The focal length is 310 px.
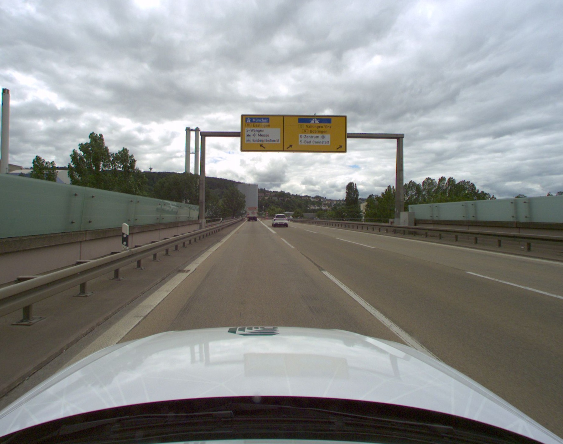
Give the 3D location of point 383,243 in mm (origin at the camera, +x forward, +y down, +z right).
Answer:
(16376, 1079, 5071)

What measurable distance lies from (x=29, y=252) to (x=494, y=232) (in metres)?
15.7

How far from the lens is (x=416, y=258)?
34.5 ft

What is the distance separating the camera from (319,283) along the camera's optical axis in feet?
22.1

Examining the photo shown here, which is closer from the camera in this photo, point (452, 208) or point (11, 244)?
point (11, 244)

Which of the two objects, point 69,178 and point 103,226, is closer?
point 103,226

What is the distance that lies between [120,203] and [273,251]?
20.2 ft

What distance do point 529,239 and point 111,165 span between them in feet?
93.0

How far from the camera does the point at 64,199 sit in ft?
19.4

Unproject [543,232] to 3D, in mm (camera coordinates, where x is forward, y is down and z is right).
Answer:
(13080, 367, 10004)

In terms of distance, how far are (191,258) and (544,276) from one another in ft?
31.0

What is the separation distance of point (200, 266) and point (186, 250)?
3.74 meters

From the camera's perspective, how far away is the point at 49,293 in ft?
12.1

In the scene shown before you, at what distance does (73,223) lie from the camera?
623 cm

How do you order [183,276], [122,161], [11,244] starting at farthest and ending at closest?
[122,161] > [183,276] > [11,244]

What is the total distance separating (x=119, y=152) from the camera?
2459 centimetres

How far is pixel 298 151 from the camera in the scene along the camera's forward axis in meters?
23.1

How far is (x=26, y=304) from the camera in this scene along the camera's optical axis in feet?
10.8

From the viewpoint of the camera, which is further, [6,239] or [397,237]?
[397,237]

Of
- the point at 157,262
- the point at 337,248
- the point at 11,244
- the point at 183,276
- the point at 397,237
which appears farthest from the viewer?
the point at 397,237

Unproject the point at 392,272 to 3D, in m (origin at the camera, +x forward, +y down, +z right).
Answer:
(8.13, 1.25, 2.74)

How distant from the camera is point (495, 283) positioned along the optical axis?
6927mm

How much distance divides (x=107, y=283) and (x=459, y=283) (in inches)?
290
